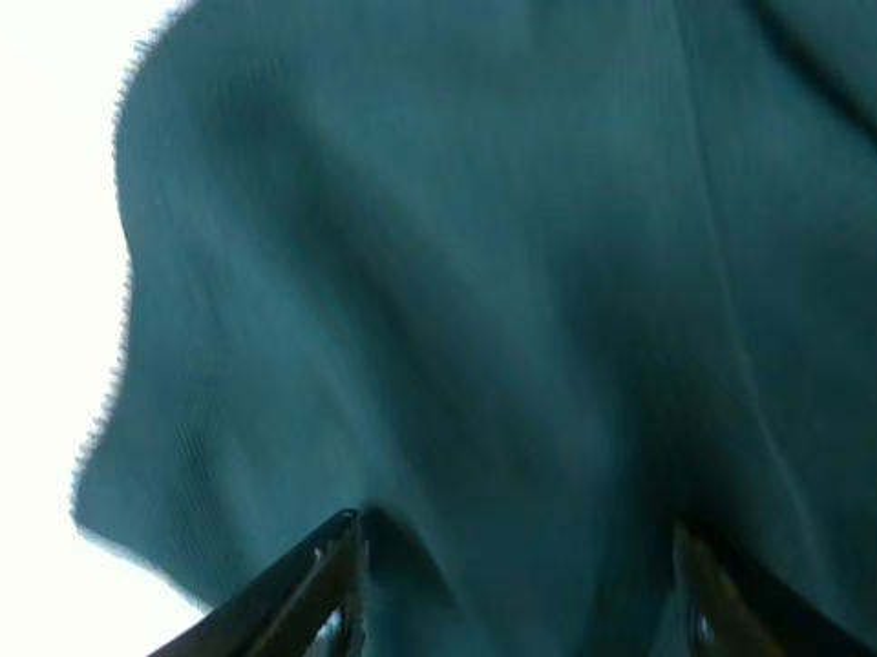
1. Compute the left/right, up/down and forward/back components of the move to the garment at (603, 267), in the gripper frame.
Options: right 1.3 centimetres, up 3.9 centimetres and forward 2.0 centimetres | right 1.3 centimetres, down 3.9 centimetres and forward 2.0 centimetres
right 1.3 centimetres, up 3.9 centimetres and forward 2.0 centimetres
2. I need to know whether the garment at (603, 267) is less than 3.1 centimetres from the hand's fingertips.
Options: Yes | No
No
